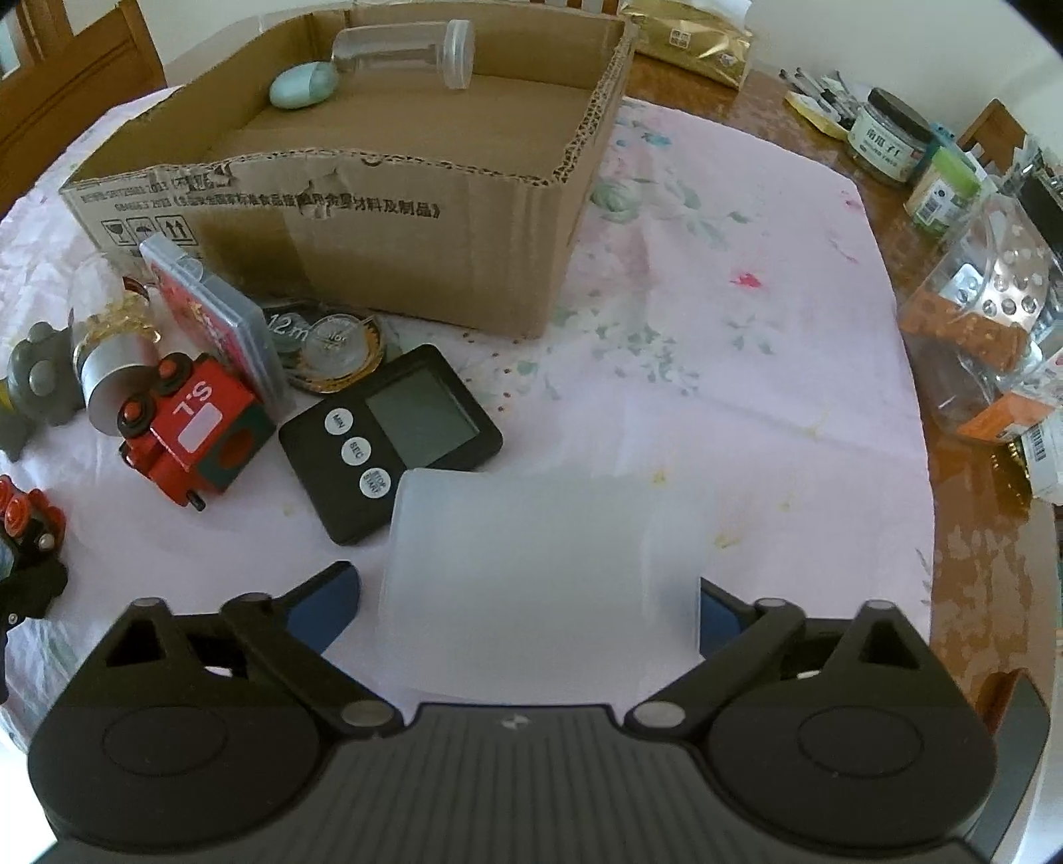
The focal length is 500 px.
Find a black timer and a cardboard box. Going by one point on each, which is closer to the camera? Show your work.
Black timer: pixel (407, 415), depth ≈ 17.1 cm
Cardboard box: pixel (407, 196), depth ≈ 13.2 cm
Comparison: 13.2 < 17.1
Closer to the camera: cardboard box
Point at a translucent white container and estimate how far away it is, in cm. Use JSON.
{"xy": [433, 46], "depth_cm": 23.1}
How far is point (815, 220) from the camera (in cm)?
25.6
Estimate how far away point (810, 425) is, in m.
0.191
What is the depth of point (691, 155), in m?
0.269
